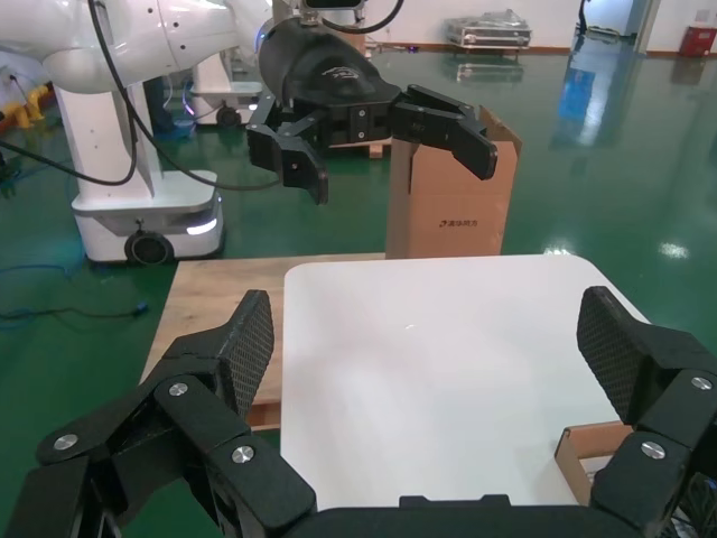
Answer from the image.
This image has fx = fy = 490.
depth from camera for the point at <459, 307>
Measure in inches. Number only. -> 30.5
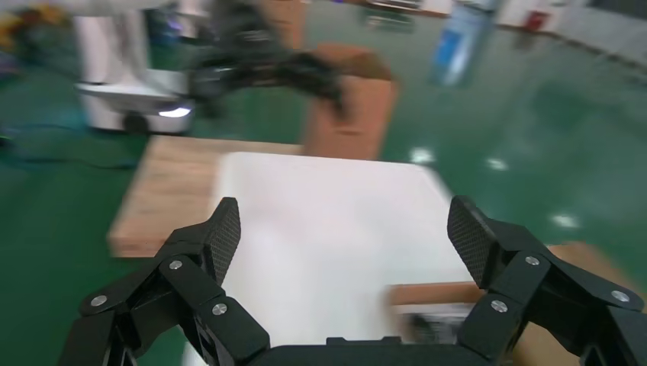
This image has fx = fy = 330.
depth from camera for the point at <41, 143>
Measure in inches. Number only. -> 69.6
